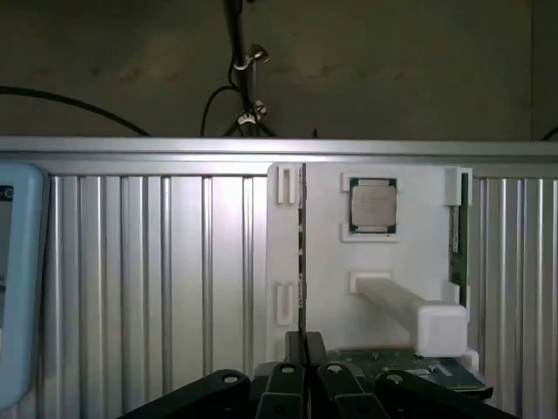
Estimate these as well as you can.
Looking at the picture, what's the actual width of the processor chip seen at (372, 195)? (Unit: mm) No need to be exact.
About 43 millimeters
